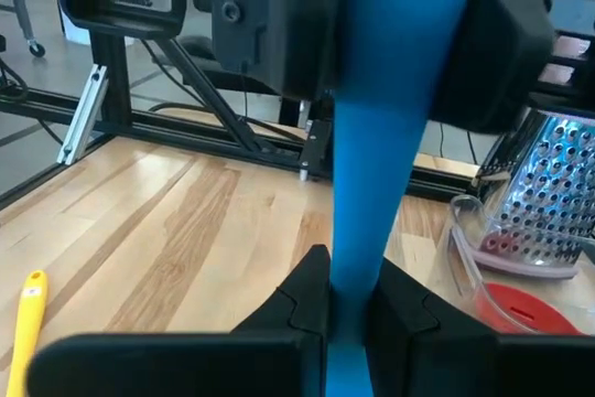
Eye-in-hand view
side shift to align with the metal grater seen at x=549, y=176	Right: 24.4 centimetres
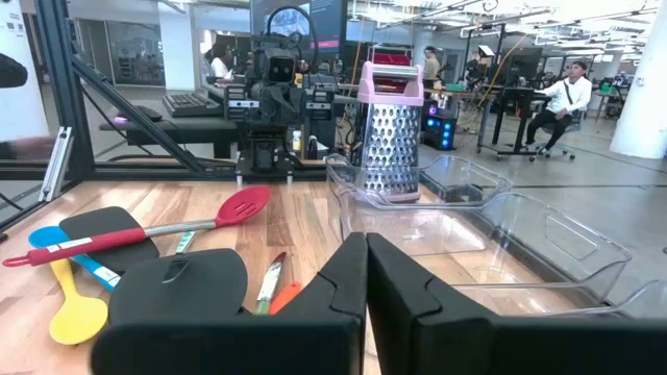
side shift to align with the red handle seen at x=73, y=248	Left: 29.9 centimetres
